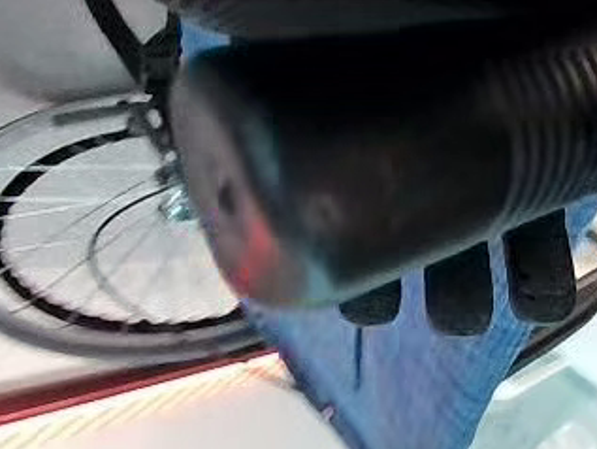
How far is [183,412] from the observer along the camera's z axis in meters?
1.382

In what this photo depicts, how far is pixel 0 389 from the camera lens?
1197 mm

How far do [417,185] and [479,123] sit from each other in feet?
0.039

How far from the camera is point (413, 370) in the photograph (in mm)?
325

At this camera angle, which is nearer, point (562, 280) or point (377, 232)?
point (377, 232)

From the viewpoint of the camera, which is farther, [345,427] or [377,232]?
[345,427]

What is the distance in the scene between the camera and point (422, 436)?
337 mm

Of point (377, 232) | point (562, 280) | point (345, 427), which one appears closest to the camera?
point (377, 232)

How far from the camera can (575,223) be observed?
0.142 metres

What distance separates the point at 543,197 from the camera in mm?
81

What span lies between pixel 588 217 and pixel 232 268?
10.1 centimetres

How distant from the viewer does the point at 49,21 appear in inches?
31.04

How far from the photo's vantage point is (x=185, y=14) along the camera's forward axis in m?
0.080

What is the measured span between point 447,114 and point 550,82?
0.055 ft

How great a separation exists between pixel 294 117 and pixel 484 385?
228 mm

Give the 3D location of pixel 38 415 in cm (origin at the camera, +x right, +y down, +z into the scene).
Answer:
(-48.4, 36.7, 123.5)

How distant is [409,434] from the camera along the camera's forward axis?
0.352 m

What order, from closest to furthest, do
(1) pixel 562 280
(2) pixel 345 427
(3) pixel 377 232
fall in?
(3) pixel 377 232 < (1) pixel 562 280 < (2) pixel 345 427

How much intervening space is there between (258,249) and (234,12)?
30mm

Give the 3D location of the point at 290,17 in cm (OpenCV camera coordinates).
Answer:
(-0.1, -2.6, 7.4)

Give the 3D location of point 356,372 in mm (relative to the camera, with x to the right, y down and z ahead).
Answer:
(43, 108, 421)
